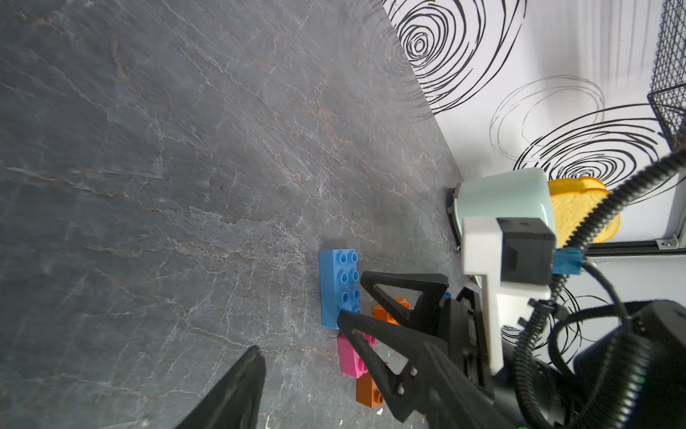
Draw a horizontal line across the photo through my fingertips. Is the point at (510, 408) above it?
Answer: no
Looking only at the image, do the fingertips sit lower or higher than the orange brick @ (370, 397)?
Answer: higher
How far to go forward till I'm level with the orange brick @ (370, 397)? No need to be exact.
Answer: ~7 cm
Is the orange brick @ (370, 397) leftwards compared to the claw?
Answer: no
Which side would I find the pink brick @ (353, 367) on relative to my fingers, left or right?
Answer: right
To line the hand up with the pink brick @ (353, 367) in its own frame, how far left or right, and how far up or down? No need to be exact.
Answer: right by 1 cm, then down by 12 cm
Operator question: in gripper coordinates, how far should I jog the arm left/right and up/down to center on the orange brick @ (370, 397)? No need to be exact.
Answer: right by 3 cm, then down by 16 cm
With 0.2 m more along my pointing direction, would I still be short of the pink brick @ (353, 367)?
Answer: no
